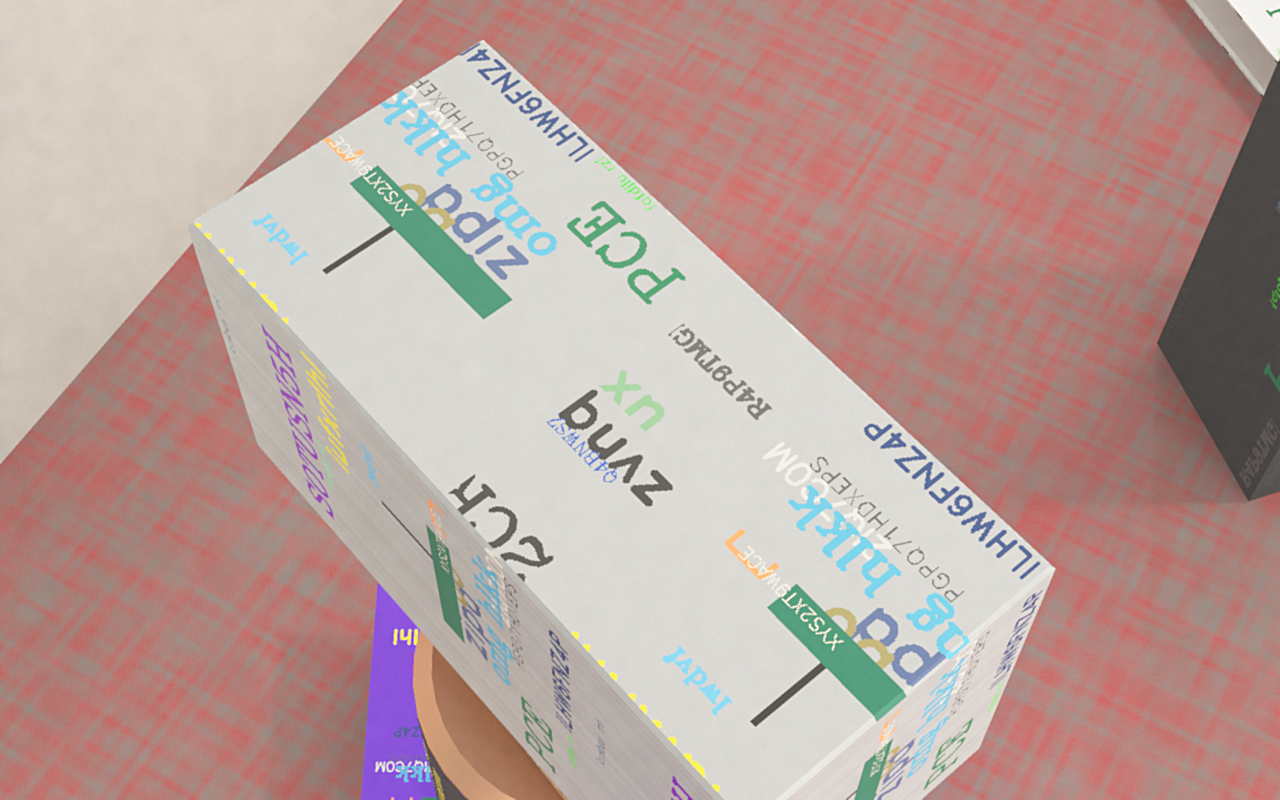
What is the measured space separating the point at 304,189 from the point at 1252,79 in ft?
1.717

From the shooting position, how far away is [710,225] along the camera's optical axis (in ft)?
2.318

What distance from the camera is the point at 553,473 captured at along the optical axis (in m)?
0.290

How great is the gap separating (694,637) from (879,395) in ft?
1.316

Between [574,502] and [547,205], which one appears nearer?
[574,502]

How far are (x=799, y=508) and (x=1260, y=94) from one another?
0.519 m

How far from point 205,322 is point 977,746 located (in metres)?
0.412

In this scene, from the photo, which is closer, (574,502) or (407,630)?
(574,502)

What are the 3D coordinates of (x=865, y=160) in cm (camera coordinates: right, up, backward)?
(8.5, 9.0, -72.3)

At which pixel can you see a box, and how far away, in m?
(608, 463), 0.291 m

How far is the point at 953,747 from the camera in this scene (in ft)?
1.071

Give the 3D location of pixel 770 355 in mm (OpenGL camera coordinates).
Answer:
(20, 7, -302)

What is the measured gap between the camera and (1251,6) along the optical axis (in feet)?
2.418

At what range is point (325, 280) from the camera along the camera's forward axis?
309mm

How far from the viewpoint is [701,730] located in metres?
0.269

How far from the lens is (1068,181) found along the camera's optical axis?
2.357ft

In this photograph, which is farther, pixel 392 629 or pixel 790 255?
pixel 790 255

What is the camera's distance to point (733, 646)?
276 millimetres
